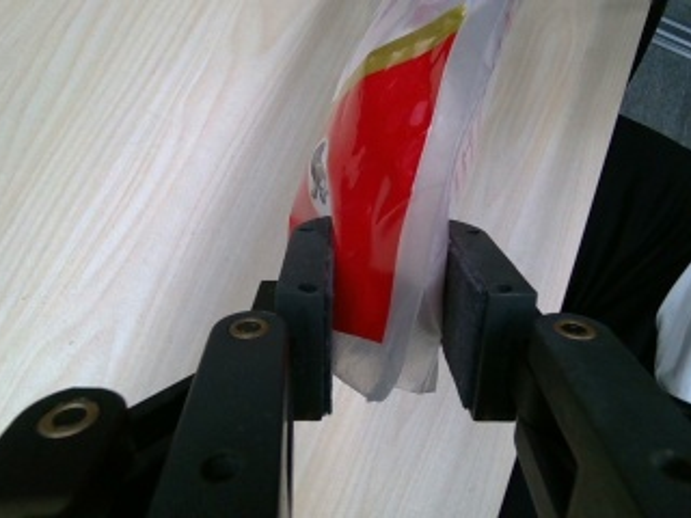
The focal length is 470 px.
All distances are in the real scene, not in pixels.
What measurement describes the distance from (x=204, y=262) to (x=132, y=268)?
0.041 metres

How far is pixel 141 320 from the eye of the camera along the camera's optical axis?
0.267 m

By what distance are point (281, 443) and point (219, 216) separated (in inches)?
9.62

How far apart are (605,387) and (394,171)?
5.4 centimetres

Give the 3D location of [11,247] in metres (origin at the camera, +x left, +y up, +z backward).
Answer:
(0.192, 0.007, -0.271)

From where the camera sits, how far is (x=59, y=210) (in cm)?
27.9

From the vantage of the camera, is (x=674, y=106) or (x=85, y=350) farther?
(x=674, y=106)

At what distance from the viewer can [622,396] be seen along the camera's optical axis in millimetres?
61

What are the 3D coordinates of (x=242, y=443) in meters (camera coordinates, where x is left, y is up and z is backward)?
(0.012, -0.022, -0.055)

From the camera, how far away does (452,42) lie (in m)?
0.088

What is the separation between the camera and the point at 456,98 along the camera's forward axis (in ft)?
0.294

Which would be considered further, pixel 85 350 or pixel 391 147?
pixel 85 350

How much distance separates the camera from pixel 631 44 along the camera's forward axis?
13.57 inches

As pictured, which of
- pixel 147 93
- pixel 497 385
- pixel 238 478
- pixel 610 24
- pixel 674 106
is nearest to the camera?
pixel 238 478

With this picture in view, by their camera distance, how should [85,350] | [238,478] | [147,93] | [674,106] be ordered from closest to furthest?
[238,478] < [85,350] < [147,93] < [674,106]

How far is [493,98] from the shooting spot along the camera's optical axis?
1.058 ft

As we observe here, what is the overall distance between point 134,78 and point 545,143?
0.904 ft

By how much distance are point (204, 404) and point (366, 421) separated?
0.707 ft

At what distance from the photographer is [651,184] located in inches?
15.56

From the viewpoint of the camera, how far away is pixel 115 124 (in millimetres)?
295

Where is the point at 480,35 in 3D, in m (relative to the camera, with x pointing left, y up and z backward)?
(-0.026, 0.042, -0.088)

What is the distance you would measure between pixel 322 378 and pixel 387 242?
0.030m

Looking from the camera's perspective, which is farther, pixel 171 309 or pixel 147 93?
pixel 147 93
